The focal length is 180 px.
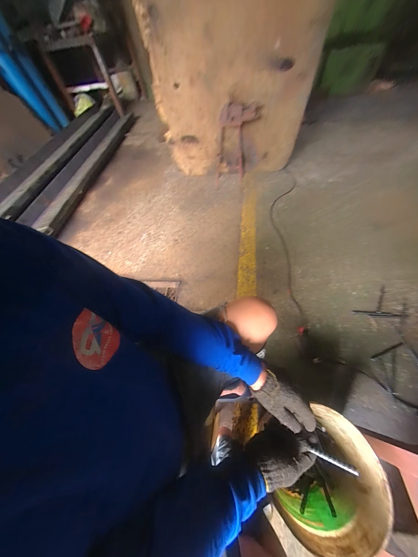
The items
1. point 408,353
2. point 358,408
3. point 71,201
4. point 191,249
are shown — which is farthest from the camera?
point 71,201

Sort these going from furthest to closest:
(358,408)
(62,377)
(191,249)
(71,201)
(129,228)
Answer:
(71,201), (129,228), (191,249), (358,408), (62,377)

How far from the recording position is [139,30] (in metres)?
0.95

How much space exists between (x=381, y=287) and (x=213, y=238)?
1.10 metres

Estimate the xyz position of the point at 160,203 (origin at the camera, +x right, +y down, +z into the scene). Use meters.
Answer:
(-0.437, -0.669, 1.628)

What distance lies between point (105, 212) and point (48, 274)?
1719 mm

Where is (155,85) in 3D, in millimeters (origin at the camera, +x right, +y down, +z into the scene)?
(-338, -1223, 1151)

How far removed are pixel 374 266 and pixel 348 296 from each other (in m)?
0.34

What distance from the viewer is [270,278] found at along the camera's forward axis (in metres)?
1.14

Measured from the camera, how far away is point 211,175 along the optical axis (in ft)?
5.54

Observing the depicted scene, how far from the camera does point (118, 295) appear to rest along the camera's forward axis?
1.060 ft

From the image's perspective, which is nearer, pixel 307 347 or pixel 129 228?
pixel 307 347

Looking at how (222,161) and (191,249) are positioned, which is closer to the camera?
(191,249)

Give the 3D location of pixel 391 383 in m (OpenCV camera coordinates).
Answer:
(0.828, 0.477, 0.824)

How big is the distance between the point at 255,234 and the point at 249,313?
3.266 ft

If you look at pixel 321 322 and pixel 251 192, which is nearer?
pixel 321 322

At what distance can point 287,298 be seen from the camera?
1071mm

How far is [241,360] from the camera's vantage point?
1.272 ft

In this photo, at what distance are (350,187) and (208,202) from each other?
4.234 ft

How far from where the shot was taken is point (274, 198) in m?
1.60

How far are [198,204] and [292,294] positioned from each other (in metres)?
1.05

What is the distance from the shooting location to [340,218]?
1406 millimetres

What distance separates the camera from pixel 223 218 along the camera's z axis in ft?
4.76
